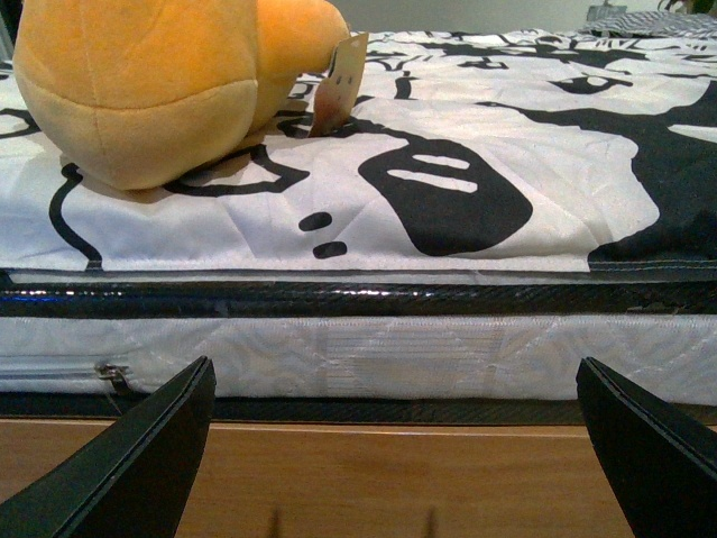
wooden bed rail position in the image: (369, 471)
